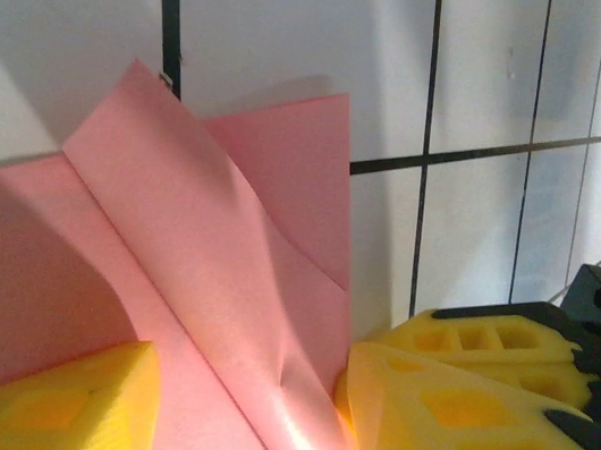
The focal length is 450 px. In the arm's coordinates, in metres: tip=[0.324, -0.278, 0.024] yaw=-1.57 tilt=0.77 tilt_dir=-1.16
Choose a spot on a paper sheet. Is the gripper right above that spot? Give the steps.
Paper sheet: pixel (168, 265)
Where the gripper would land: (236, 353)
Gap right in the picture ≈ -0.013 m
Gap up in the picture ≈ 0.022 m
Picture right, in the arm's axes = (cos(yaw), sin(yaw)) = (cos(-1.57), sin(-1.57)) = (0.001, -1.000)
Picture up, in the arm's axes = (-sin(yaw), cos(yaw)) = (1.000, 0.001)
Move = gap right × picture right + gap up × picture up = -0.013 × (0.001, -1.000) + 0.022 × (1.000, 0.001) = (0.022, 0.013) m
New position = tip + move = (0.324, -0.278) + (0.022, 0.013) = (0.346, -0.265) m
Length of the move = √(0.022² + 0.013²) = 0.026 m
Lined up (within 0.02 m)? 0.026 ≥ 0.02, so no
